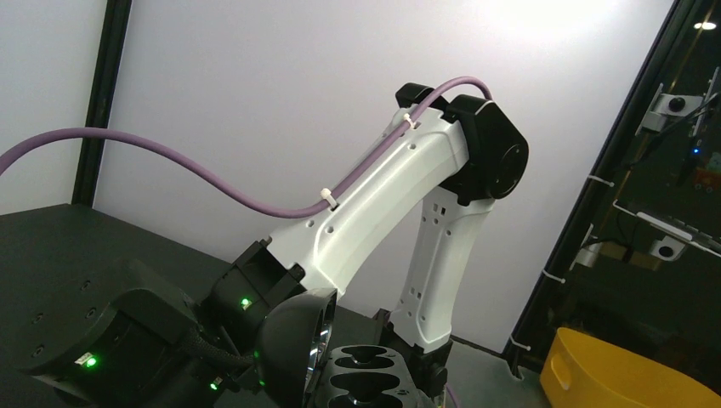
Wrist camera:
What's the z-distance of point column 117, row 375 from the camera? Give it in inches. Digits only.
7.6
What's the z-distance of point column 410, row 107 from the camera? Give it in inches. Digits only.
12.8
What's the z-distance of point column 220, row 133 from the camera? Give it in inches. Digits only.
29.9
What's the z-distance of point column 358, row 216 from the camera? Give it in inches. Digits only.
10.9
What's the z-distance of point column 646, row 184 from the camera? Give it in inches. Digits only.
26.6
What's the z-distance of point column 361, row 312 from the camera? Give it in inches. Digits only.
31.4
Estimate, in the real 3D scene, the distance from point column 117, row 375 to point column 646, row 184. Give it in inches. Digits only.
32.4
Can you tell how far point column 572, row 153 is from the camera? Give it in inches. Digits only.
27.3
